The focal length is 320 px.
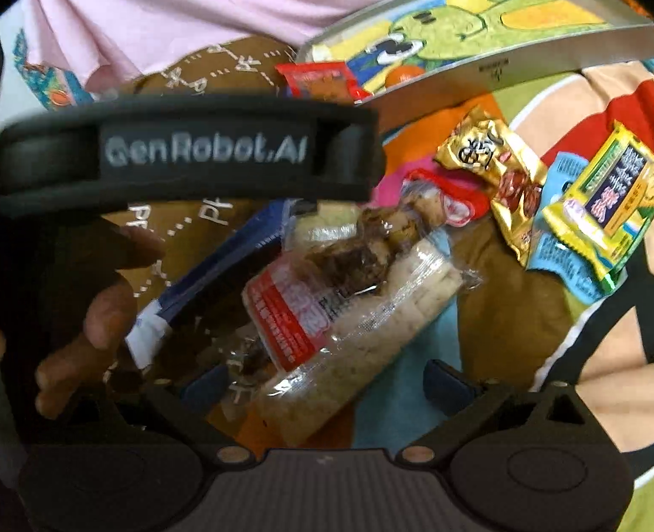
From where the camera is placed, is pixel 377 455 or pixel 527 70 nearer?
pixel 377 455

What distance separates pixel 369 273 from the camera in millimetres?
142

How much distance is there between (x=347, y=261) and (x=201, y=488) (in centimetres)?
11.8

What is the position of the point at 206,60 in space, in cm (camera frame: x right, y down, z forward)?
(-15.0, -26.1, 31.3)

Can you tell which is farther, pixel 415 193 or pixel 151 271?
pixel 151 271

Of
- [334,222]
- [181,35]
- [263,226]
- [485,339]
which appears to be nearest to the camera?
[485,339]

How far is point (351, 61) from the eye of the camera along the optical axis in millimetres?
317

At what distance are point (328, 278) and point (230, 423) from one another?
0.111 metres

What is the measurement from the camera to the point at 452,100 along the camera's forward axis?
0.631 feet

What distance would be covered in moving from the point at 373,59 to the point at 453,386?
334 mm

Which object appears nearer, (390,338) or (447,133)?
(390,338)

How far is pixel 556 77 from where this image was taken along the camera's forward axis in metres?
0.153

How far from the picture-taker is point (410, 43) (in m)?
0.272

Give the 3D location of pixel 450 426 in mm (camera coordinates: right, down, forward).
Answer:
(29, 37, 63)

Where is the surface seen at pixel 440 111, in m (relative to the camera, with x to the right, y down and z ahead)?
(0.085, -0.118, 0.206)

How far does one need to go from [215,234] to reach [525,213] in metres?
0.230

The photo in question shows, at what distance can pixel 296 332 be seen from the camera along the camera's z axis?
0.147 meters

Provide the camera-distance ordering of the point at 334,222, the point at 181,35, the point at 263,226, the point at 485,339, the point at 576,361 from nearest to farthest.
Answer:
the point at 576,361, the point at 485,339, the point at 334,222, the point at 263,226, the point at 181,35

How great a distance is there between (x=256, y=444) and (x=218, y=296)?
0.107 meters

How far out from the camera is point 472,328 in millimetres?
154

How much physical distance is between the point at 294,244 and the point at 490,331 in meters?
0.129

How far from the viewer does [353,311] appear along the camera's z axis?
0.141m

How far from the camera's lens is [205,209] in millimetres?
258
